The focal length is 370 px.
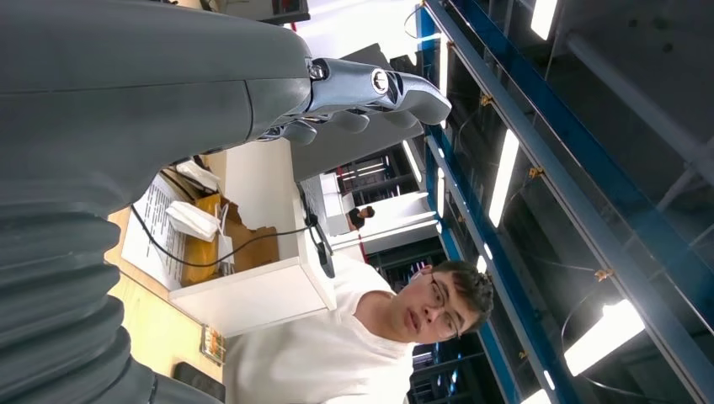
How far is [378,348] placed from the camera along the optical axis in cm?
86.2
